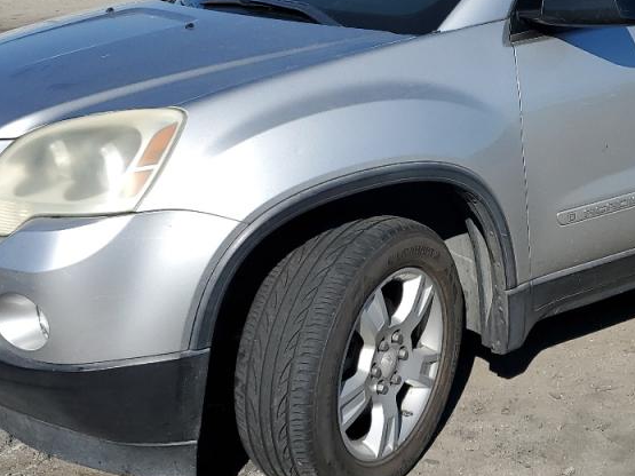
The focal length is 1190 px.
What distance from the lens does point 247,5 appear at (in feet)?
13.1

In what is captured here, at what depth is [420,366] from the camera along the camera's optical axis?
3.54 m

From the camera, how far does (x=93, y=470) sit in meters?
3.80

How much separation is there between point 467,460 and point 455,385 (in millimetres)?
555

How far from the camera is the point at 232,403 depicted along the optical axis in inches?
136

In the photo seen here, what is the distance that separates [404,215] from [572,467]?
0.93 meters

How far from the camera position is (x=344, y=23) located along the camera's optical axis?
3633 mm

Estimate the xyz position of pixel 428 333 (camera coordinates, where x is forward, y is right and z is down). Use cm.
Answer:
(353, 33, 28)

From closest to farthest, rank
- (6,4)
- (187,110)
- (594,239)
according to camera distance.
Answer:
1. (187,110)
2. (594,239)
3. (6,4)

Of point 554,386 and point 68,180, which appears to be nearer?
point 68,180

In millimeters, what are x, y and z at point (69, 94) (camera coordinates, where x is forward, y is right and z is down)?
(3265, -651, -382)

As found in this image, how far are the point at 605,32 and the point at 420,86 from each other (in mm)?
702

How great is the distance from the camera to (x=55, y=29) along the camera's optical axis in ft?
13.4

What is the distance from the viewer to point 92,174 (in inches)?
120

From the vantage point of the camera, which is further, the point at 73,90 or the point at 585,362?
the point at 585,362

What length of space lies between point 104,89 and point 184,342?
0.72 m

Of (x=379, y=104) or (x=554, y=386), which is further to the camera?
(x=554, y=386)

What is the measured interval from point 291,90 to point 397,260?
1.80 feet

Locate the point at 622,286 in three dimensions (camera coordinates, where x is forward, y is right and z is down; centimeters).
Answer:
(392, 102, 16)

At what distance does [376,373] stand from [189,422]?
0.56m

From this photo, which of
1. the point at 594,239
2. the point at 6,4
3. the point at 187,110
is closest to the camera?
the point at 187,110

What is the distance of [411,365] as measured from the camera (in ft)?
11.5

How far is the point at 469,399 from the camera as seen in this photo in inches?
162
